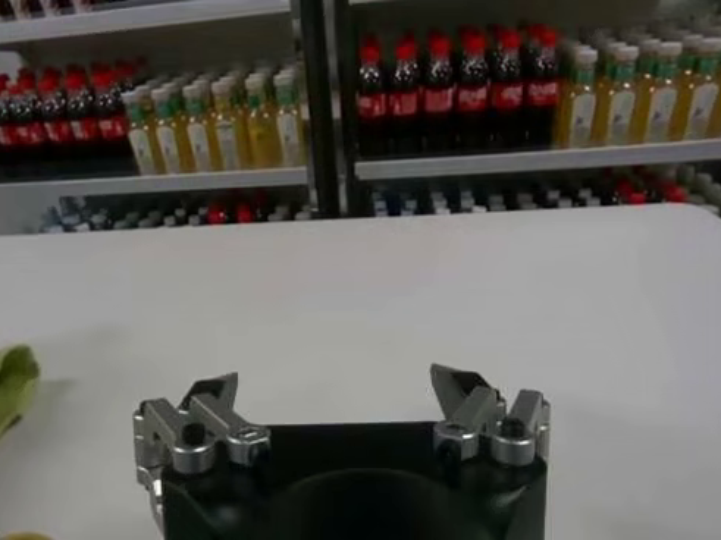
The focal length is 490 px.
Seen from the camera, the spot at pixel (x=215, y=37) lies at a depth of 128.6 cm.
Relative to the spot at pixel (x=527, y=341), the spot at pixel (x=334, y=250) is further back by 15.8 cm.
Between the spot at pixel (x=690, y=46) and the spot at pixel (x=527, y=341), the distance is 92.4 cm.
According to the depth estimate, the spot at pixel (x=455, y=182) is 129.1 cm from the camera.
